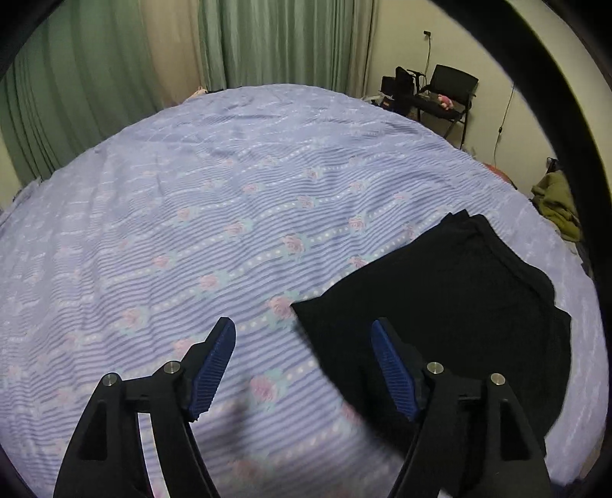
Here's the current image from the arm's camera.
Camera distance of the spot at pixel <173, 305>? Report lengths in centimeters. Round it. 19 cm
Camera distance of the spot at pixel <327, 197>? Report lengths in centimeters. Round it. 29 cm
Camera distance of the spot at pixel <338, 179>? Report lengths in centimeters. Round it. 32 cm
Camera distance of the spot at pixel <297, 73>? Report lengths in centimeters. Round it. 153 cm
